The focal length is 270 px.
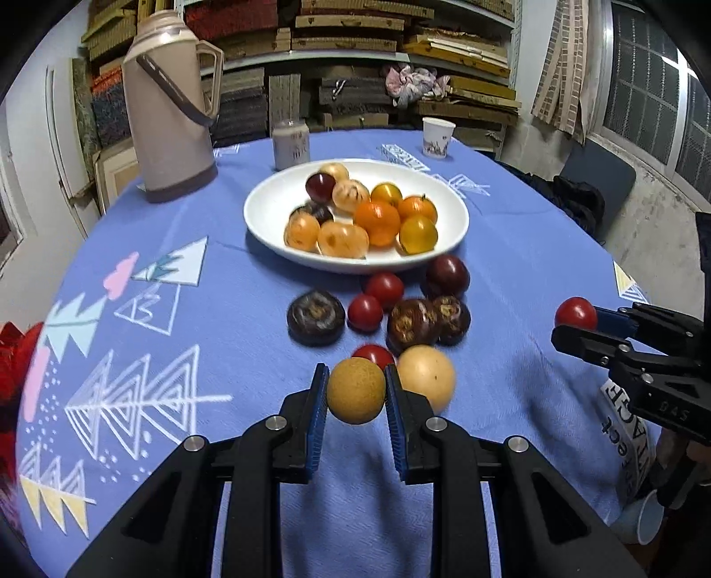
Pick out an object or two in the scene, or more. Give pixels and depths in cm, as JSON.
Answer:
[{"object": "white plate", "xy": [267, 209], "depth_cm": 30.5}, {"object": "counter", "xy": [511, 249], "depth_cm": 30.0}, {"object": "blue worktop", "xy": [249, 311], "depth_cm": 22.1}]

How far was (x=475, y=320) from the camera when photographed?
223mm

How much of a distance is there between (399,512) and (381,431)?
0.180ft

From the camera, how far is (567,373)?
0.596 ft

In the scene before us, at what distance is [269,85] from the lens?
997 mm

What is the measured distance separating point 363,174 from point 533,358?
13.29 inches

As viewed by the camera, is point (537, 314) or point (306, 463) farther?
point (537, 314)

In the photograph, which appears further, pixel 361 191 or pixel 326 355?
pixel 361 191

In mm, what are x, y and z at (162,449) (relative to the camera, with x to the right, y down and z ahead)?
(-135, 102, 134)

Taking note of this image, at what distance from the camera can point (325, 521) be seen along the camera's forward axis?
0.12 metres

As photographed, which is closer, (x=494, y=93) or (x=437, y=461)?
(x=437, y=461)

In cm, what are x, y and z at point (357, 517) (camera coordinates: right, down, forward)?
(0.1, 12.2, 12.0)

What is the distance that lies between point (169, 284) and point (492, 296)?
13.17 inches

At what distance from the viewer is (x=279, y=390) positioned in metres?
0.18

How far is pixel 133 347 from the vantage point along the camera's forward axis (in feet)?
0.61

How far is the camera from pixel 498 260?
28.3 cm

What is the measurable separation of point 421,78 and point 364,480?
5.309 ft

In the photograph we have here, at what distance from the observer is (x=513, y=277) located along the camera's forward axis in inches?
10.39
